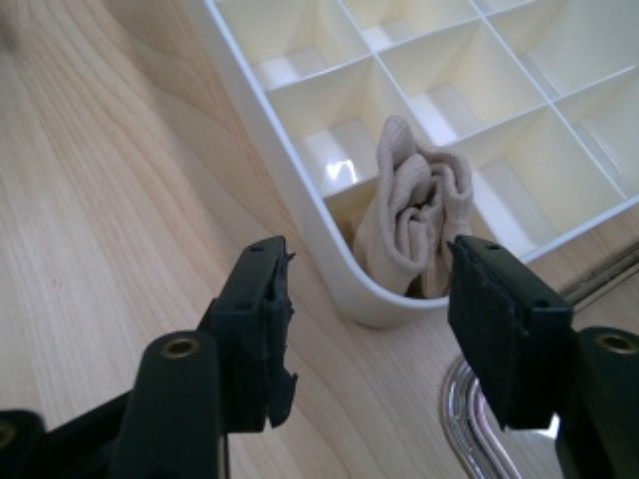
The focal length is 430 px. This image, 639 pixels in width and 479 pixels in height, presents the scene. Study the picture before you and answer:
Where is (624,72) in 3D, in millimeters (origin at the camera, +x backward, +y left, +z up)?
(-207, -150, 82)

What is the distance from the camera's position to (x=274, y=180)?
0.729 feet

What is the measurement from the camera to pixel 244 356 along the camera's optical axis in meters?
0.072

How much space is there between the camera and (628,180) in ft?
0.779

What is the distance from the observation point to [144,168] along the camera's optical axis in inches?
8.94

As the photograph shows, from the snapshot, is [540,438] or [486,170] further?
[486,170]

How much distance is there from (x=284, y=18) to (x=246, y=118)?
0.210ft

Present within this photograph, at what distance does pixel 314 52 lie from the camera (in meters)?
0.257

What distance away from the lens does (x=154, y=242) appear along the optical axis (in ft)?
0.699

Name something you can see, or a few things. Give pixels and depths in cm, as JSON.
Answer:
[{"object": "rolled beige cloth", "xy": [414, 212], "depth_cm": 14.8}]

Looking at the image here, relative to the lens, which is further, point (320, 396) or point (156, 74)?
point (156, 74)

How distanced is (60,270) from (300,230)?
0.114 metres

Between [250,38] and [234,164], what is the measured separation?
0.228ft

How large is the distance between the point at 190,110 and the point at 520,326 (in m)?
0.218

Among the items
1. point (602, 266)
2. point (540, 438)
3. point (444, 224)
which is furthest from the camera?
point (602, 266)

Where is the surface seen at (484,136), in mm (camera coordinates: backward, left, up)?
(-198, -76, 48)

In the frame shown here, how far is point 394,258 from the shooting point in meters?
0.136

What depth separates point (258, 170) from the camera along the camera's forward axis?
230 millimetres
